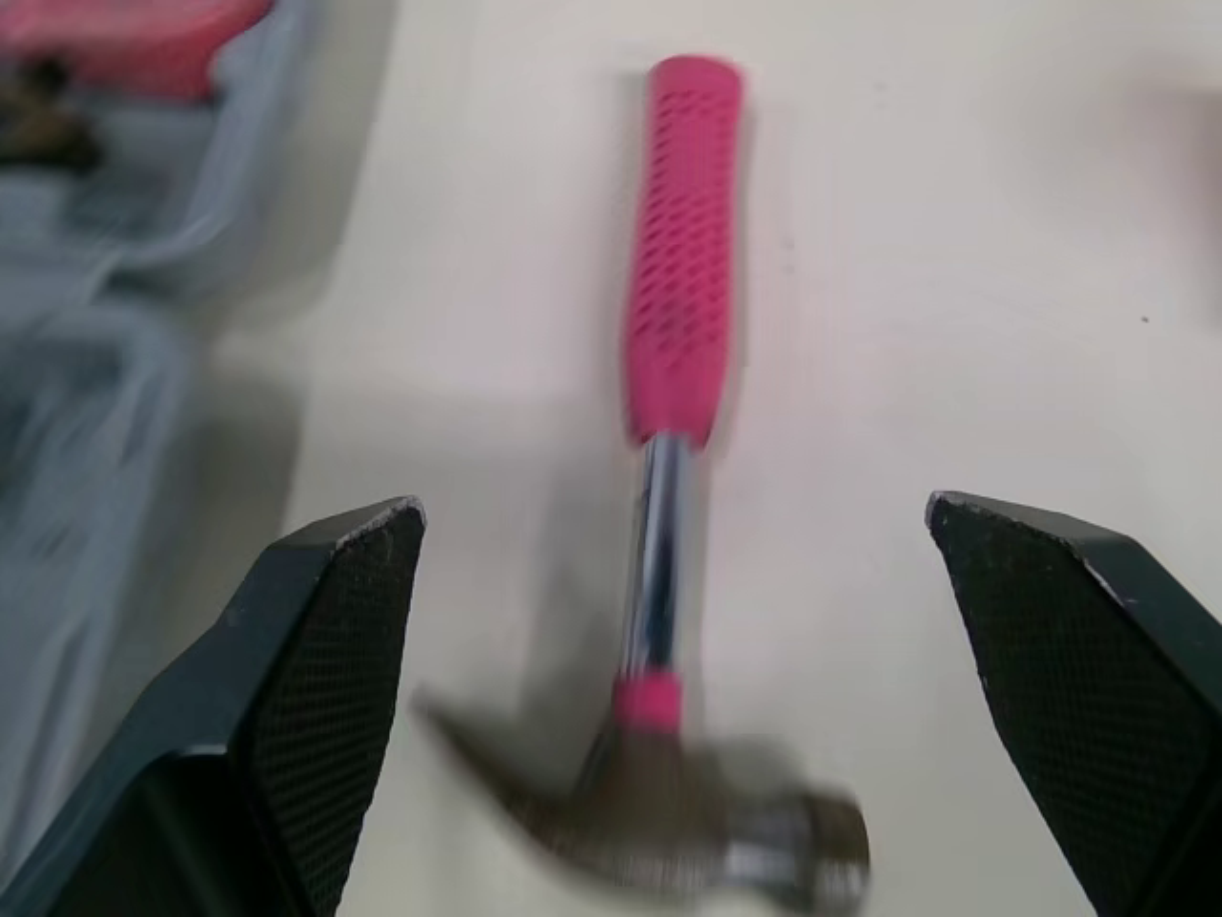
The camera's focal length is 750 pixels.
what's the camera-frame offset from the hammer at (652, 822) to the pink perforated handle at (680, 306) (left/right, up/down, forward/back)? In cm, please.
0.7 centimetres right; 8.8 centimetres up; 3.4 centimetres forward
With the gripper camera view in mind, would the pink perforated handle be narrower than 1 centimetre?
nope
